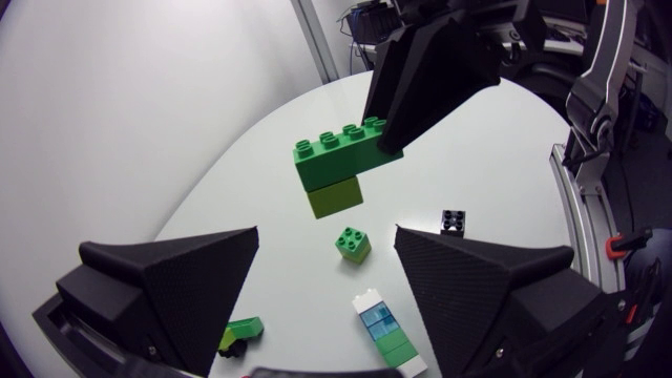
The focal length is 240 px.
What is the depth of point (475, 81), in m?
0.11
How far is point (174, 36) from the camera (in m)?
0.55
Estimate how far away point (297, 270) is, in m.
0.33
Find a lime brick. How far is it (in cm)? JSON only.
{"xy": [335, 196], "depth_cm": 14.0}
